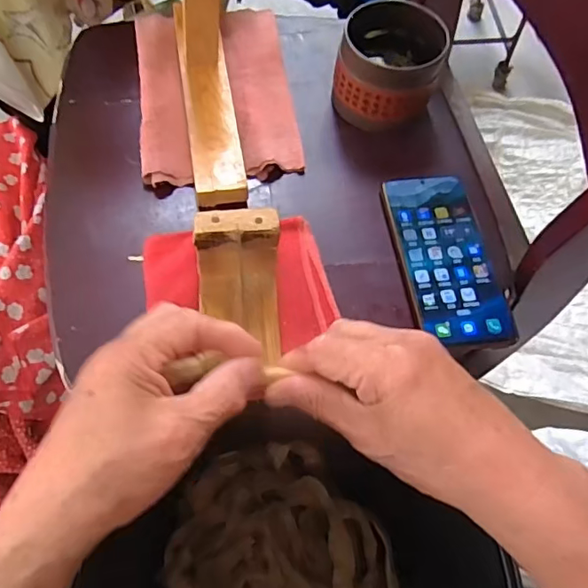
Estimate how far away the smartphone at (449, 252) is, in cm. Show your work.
Opposite edges: (417, 178), (471, 348)
Actual span across the view ≈ 15.0 cm
Span in pixels = √((471 - 417)² + (348 - 178)²) = 178 px
Focal length ≈ 520 px
Distance from the camera = focal length × actual span / span in pixels = 520 × 15.0 / 178 = 43.8 cm
